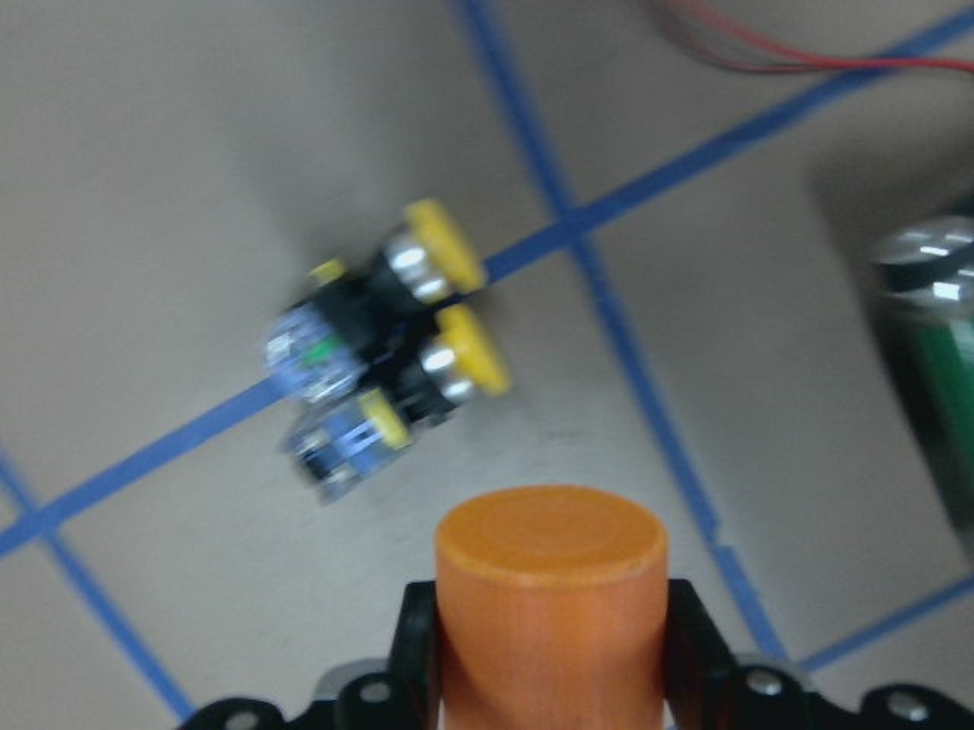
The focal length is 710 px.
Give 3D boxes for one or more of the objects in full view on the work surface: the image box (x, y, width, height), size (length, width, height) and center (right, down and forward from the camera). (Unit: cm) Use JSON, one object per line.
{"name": "black yellow electronic component", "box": [265, 199, 245, 301], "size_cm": [8.7, 6.8, 4.2], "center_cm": [-3.7, -0.8, 25.2]}

